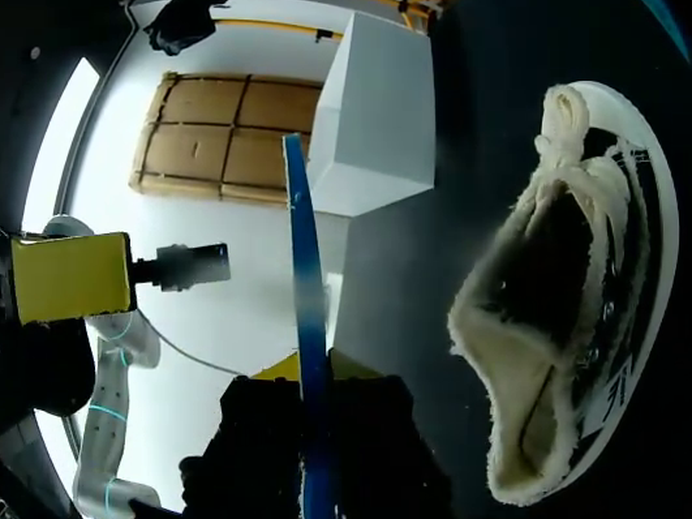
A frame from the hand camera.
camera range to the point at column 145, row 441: 1.24 m
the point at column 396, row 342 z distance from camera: 0.40 m
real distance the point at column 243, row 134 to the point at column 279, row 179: 0.34 m
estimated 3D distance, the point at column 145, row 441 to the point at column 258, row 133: 2.22 m
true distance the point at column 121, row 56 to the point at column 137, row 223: 1.54 m
